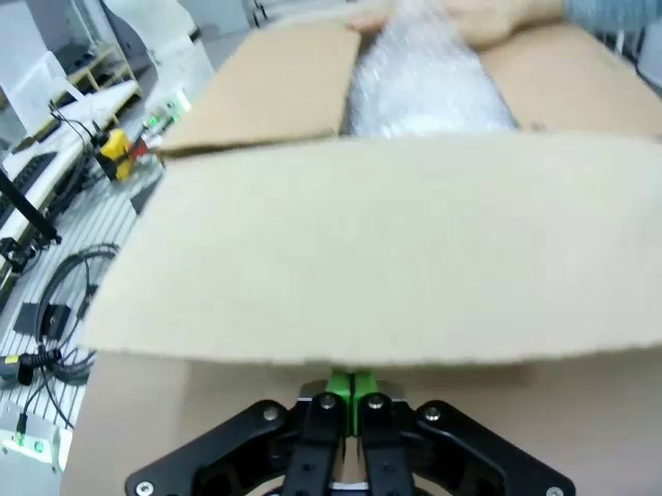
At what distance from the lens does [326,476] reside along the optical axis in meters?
0.07

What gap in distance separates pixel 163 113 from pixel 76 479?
70.2 cm

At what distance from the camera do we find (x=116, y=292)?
0.594ft

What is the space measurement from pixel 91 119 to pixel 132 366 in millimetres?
900

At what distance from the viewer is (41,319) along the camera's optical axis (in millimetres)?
525

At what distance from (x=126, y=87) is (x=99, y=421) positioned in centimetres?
101.3

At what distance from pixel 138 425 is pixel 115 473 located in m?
0.04

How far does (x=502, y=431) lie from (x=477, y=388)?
0.03m

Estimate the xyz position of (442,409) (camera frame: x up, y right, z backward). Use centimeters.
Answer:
(-4.3, 3.4, -9.8)

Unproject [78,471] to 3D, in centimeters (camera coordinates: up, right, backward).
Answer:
(-17.2, -19.7, -22.3)

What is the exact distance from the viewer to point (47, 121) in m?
0.76

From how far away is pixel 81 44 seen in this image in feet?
6.87

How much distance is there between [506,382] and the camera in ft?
0.61

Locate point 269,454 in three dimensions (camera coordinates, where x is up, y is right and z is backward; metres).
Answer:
(-0.054, -0.015, -0.095)

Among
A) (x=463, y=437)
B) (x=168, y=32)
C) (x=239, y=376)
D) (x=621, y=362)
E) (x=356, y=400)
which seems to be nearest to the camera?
(x=463, y=437)

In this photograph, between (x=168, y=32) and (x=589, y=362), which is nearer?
(x=589, y=362)

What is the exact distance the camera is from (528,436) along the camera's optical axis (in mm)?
164

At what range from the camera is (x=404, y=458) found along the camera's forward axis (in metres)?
0.08

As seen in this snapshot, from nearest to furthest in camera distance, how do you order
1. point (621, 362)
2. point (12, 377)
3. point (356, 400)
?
point (356, 400)
point (621, 362)
point (12, 377)

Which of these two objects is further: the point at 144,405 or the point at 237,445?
the point at 144,405

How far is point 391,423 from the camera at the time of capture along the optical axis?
0.09 m

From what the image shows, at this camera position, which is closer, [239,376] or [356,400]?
[356,400]

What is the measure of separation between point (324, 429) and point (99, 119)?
41.08 inches
